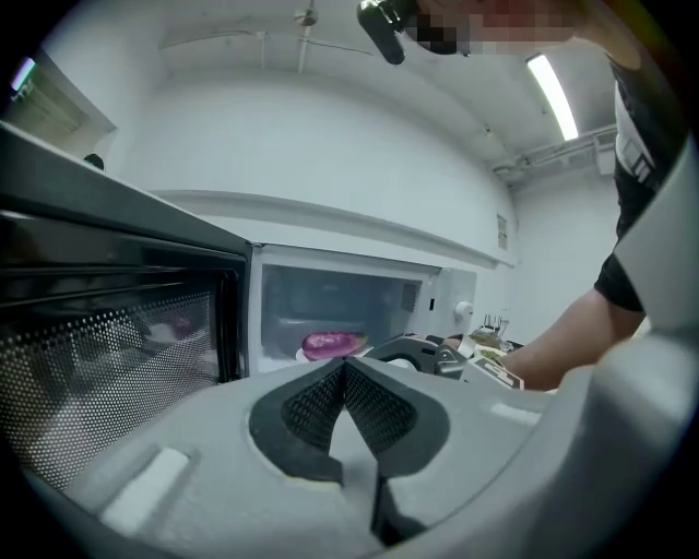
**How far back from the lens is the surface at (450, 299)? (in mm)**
About 277 millimetres.

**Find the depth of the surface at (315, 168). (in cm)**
Depth: 115.7 centimetres.

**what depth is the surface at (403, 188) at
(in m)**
About 1.401 metres from the camera.

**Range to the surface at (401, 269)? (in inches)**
It's 11.0 inches away.

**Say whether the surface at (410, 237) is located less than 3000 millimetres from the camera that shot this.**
yes

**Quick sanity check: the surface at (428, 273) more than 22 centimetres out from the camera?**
yes

